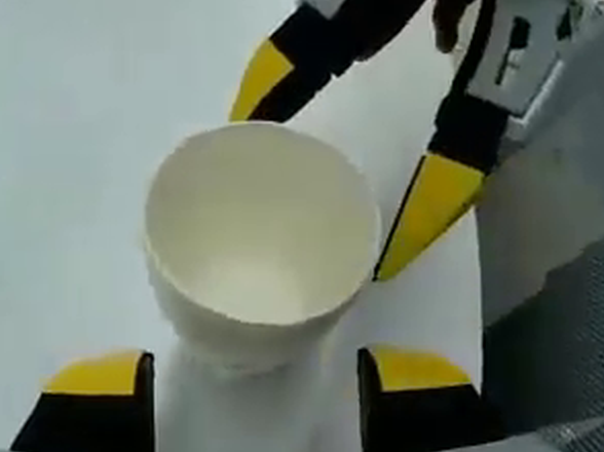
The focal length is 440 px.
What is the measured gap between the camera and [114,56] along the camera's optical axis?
338mm

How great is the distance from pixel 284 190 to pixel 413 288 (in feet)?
0.452

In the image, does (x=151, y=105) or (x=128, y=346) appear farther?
(x=151, y=105)

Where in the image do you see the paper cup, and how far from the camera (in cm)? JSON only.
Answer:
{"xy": [261, 239], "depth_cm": 16.0}

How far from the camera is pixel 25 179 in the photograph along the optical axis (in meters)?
0.252

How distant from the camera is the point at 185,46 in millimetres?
360

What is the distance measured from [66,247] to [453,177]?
0.699 feet

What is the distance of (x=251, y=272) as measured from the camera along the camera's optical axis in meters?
0.157

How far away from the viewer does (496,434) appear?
73 millimetres

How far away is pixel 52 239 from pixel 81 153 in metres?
0.073

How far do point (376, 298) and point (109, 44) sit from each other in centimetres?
31.8

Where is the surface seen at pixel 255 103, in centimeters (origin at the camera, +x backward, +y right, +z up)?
(-17.7, -1.9, 5.1)

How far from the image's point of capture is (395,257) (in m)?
0.154

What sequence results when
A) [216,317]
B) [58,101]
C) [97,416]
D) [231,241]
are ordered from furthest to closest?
1. [58,101]
2. [231,241]
3. [216,317]
4. [97,416]

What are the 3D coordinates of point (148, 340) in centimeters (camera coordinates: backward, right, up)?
(-21.5, -7.8, -6.3)

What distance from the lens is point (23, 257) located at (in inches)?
8.74

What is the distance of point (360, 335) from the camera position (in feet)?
0.778

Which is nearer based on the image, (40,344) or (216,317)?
(216,317)
